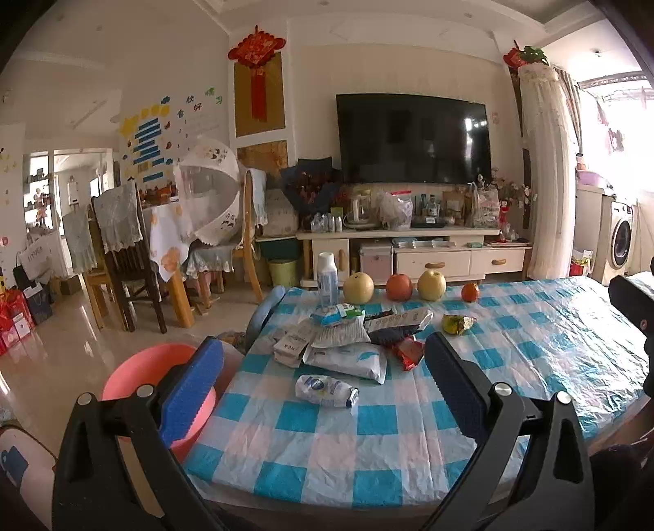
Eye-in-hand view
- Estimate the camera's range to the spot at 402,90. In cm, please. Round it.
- 151 centimeters
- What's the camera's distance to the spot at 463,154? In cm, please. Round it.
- 157 centimeters
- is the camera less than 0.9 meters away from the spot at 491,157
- no
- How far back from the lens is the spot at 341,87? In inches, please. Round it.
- 61 inches
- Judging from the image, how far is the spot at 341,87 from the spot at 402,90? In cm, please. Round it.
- 47 centimeters
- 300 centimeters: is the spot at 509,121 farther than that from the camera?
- no
